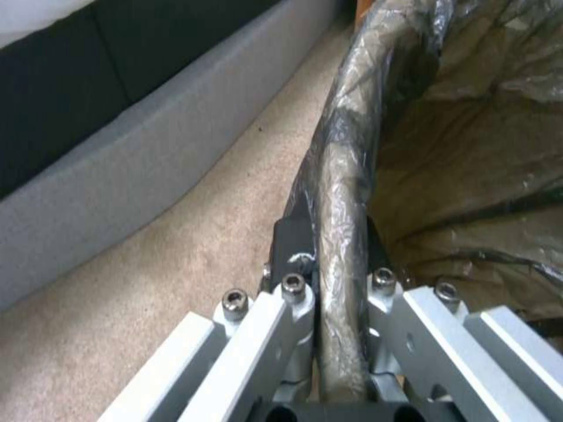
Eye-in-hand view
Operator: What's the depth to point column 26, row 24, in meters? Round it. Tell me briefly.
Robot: The distance between the lens and point column 26, row 24 is 0.32m.
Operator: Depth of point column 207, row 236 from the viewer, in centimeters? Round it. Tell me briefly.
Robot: Seen from the camera, point column 207, row 236 lies at a depth of 58cm.
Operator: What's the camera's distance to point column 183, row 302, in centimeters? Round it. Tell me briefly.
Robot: The distance from the camera to point column 183, row 302 is 51cm.
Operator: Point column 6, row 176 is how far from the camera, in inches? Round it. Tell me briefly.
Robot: Relative to the camera, point column 6, row 176 sits at a depth of 15in.
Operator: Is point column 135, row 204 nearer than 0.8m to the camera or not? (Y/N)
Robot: Y
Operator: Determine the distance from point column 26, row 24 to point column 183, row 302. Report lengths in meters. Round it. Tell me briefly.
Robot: The distance separating point column 26, row 24 and point column 183, row 302 is roughly 0.36m.
